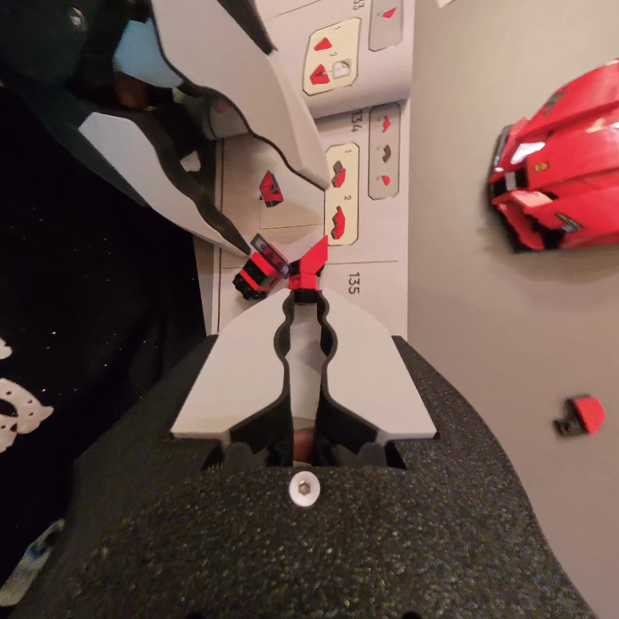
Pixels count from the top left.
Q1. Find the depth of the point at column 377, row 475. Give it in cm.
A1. 5.2

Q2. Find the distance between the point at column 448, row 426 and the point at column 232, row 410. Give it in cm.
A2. 5.6

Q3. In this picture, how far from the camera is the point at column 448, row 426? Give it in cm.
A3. 6.6

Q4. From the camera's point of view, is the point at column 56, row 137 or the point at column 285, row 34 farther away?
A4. point at column 285, row 34

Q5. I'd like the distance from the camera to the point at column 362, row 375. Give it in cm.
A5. 8.0

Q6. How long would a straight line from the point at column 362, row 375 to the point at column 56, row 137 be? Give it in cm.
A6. 17.2

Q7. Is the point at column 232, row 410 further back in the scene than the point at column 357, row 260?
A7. No

